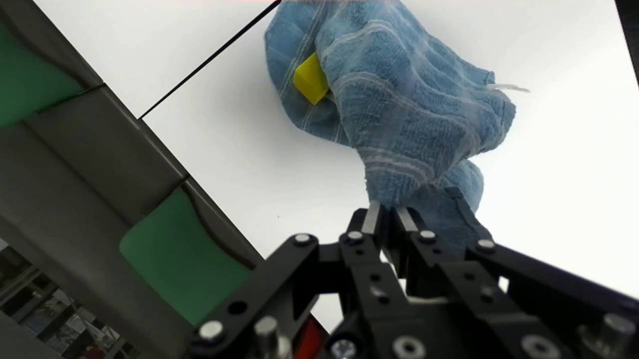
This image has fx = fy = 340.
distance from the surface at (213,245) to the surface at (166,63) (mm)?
776 millimeters
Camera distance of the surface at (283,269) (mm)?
109 millimeters
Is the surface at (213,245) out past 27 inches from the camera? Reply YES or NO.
YES
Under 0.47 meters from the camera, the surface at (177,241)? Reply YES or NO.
NO
